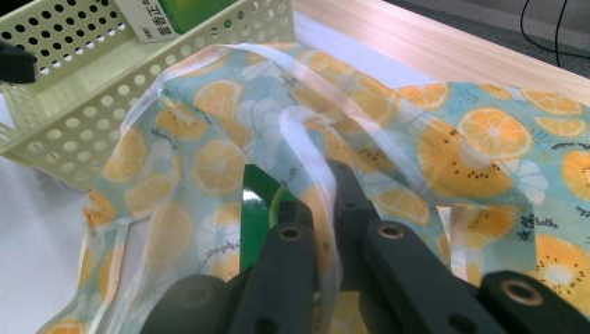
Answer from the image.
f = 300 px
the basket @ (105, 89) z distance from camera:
22.6 cm
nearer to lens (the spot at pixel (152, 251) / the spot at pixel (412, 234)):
the spot at pixel (412, 234)
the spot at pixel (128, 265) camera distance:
22.2 cm
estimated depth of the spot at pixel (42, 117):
32.7 cm
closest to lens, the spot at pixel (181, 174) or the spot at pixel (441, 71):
the spot at pixel (181, 174)
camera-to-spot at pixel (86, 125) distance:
23.6 cm
